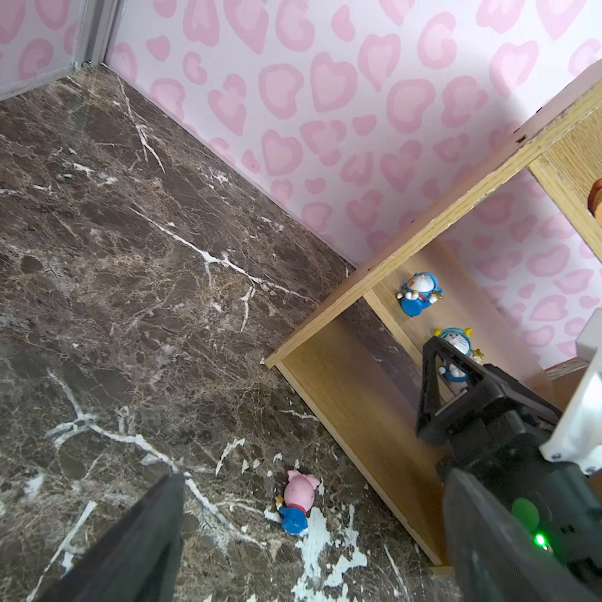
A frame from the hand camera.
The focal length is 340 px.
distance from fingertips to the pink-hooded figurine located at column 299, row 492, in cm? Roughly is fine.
~27 cm
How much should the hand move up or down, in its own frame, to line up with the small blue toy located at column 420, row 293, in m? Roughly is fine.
0.05 m down
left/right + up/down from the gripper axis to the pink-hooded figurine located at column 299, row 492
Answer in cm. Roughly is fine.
2 cm left, 22 cm down
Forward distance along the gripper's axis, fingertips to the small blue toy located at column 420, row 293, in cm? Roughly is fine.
~22 cm
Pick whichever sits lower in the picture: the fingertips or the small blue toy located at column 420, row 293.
the fingertips
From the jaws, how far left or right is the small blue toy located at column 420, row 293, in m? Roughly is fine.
0.10 m right
